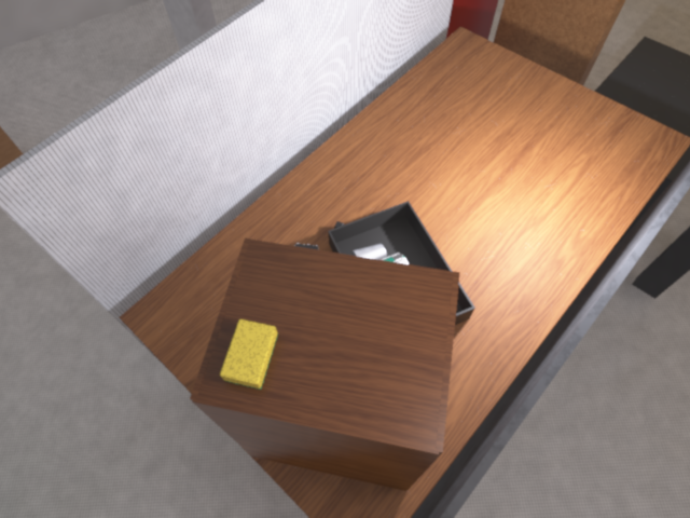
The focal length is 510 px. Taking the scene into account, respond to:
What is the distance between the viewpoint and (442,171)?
1660mm

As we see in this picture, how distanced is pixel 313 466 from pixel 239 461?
3.342ft

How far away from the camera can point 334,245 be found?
1445 millimetres

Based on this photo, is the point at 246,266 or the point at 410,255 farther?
the point at 410,255

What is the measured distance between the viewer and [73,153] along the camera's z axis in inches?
42.16

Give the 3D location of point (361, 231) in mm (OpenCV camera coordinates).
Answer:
(50, -83, 1534)

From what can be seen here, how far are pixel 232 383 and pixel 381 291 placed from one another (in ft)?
0.933

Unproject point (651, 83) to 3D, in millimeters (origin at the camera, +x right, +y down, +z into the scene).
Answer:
(1337, -764, 2255)

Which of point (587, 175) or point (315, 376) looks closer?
point (315, 376)

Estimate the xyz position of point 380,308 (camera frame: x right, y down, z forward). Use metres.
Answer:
(0.058, 0.082, 0.843)

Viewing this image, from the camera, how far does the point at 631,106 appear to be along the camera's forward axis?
2.190 metres

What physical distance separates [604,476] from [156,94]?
6.810ft

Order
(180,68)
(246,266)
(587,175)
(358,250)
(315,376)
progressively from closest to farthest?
(315,376)
(246,266)
(180,68)
(358,250)
(587,175)

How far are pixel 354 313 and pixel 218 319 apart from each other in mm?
227

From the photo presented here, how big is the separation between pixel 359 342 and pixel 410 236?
2.516 ft

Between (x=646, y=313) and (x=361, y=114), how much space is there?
1.606 metres

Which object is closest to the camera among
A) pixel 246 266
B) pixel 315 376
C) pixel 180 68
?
pixel 315 376

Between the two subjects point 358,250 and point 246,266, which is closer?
point 246,266

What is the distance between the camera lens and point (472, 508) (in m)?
1.951

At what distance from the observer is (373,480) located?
45.10 inches

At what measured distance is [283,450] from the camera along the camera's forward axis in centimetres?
102.5

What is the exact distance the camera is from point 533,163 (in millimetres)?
1669

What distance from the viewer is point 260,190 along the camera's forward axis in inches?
67.47
